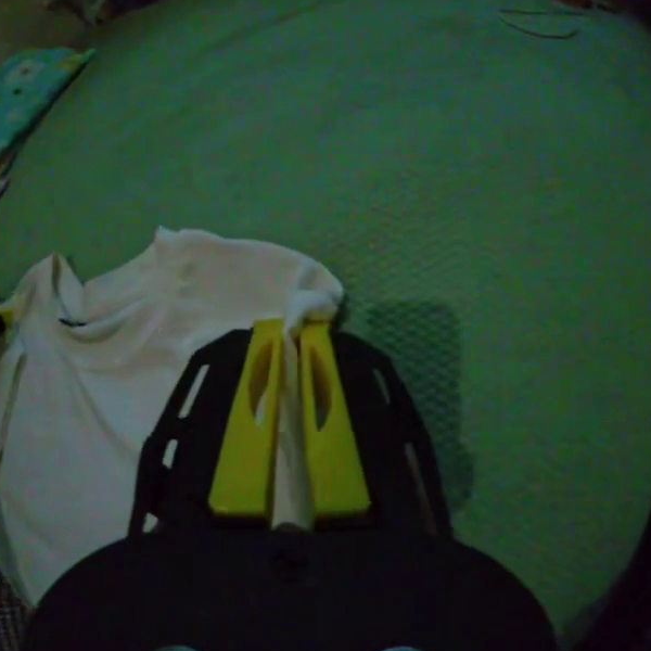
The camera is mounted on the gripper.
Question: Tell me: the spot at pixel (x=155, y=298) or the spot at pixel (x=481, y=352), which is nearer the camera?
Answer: spot at pixel (x=481, y=352)

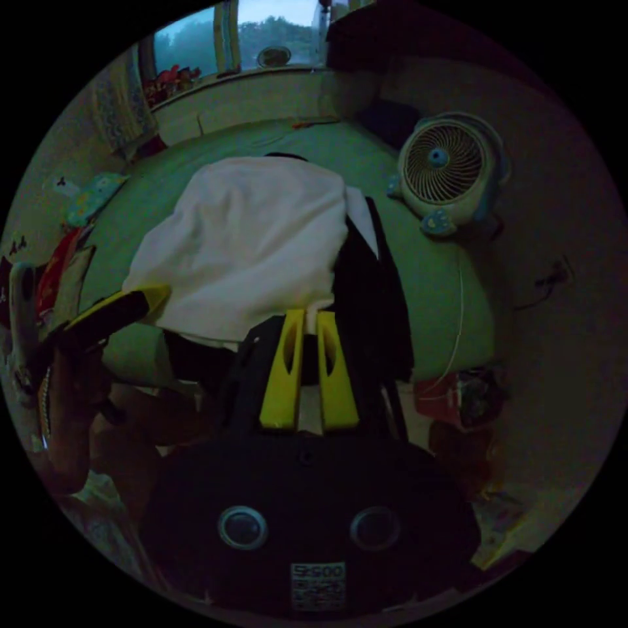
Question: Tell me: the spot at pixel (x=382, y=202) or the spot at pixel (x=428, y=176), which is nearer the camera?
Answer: spot at pixel (x=428, y=176)

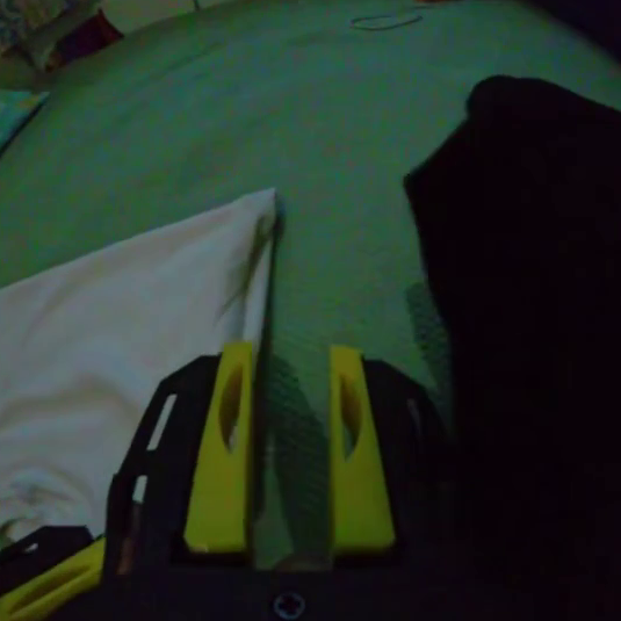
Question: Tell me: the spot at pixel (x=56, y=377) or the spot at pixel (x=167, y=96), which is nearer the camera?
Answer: spot at pixel (x=56, y=377)

